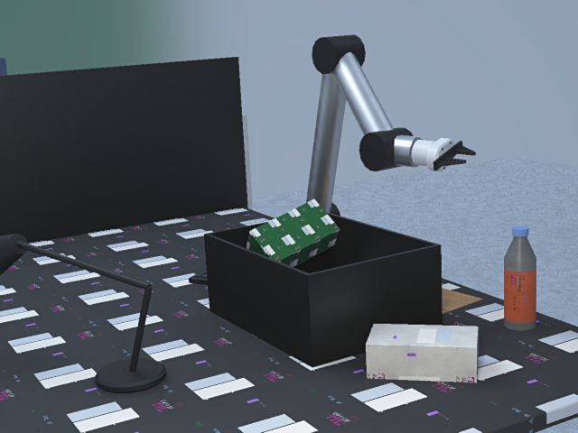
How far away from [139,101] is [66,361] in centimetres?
117.9

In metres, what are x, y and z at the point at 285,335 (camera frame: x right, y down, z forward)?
(-0.006, 0.218, 1.683)

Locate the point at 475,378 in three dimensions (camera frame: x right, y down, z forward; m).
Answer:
(0.308, 0.268, 1.517)

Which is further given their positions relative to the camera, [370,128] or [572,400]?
[370,128]

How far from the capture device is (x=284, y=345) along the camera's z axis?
5.553 ft

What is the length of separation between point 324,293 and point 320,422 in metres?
0.271

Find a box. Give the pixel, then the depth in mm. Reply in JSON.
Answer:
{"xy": [423, 353], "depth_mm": 1527}

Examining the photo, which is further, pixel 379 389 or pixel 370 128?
pixel 370 128

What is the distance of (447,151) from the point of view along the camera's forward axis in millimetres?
1857

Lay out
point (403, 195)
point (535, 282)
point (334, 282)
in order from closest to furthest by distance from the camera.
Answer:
point (334, 282) < point (535, 282) < point (403, 195)

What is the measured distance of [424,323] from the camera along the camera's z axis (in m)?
1.743

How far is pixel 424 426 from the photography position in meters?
1.375

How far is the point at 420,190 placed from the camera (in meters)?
6.746

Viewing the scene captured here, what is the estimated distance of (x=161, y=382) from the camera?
1.590 metres

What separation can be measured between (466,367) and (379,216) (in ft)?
14.835

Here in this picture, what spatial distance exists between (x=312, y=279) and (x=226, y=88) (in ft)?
4.527

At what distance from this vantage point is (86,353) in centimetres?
174.7

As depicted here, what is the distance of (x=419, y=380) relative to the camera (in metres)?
1.539
